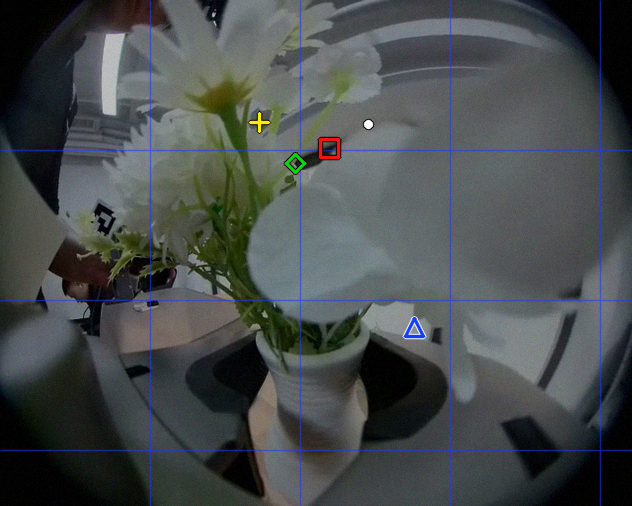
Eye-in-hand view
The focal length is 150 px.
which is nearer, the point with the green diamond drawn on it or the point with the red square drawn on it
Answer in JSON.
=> {"result": "point with the red square drawn on it"}
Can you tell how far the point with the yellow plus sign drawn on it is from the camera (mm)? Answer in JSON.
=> {"result_mm": 807}
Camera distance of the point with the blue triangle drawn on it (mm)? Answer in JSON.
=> {"result_mm": 692}
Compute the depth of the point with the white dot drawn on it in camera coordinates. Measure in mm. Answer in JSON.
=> {"result_mm": 631}
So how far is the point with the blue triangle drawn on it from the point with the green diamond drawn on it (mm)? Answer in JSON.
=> {"result_mm": 1338}
